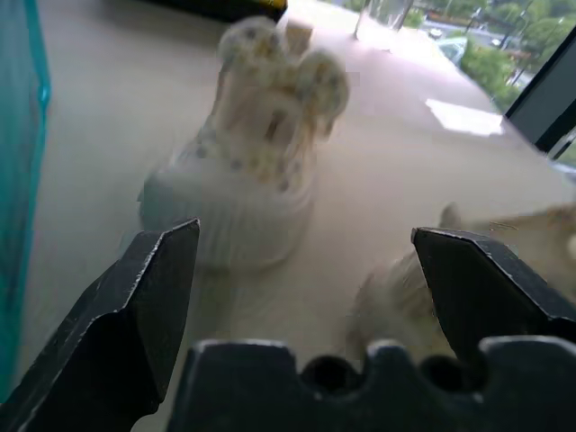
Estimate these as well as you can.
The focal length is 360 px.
Question: Depth reading at pixel [276, 230]? A rough figure will do. Use a full sentence.
Answer: Along the camera's viewing axis, pixel [276, 230] is 17 cm out.

Question: how far pixel [237, 300] from pixel [397, 292]
A rough figure will do. Use a full sentence.
Answer: The distance separating pixel [237, 300] and pixel [397, 292] is roughly 7 cm.

Question: Could you estimate how much farther pixel [274, 328] is from the camera than pixel [158, 402]? A rough figure will do. Use a full sentence.
Answer: The depth of pixel [274, 328] exceeds that of pixel [158, 402] by 9 cm.

Question: What distance separates pixel [274, 328] from pixel [158, 402]? A rough figure will do. Use a full sentence.
Answer: The actual distance between pixel [274, 328] and pixel [158, 402] is close to 9 cm.

Question: Where along the depth axis is pixel [134, 293], counting from the camera? A rough figure will do. Use a full sentence.
Answer: The camera sees pixel [134, 293] at a depth of 6 cm.

Question: If I'm looking through this camera, how far away is pixel [397, 292]? A rough figure will do. Use a full sentence.
Answer: The camera sees pixel [397, 292] at a depth of 16 cm.

Question: Depth reading at pixel [237, 300]? A rough figure will do. Use a full sentence.
Answer: From where the picture was taken, pixel [237, 300] is about 16 cm away.

Question: What's the camera depth reading for pixel [414, 93]? A rough figure will do. Use a full sentence.
Answer: The distance from the camera to pixel [414, 93] comes out to 49 cm.

